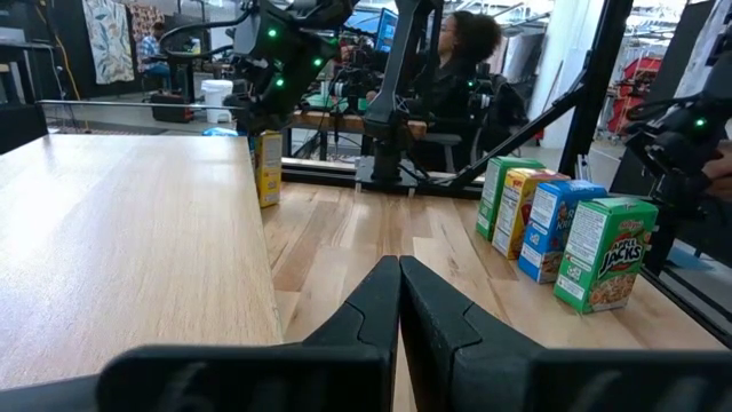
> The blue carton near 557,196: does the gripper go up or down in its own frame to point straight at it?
down
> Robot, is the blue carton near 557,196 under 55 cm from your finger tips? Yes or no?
yes
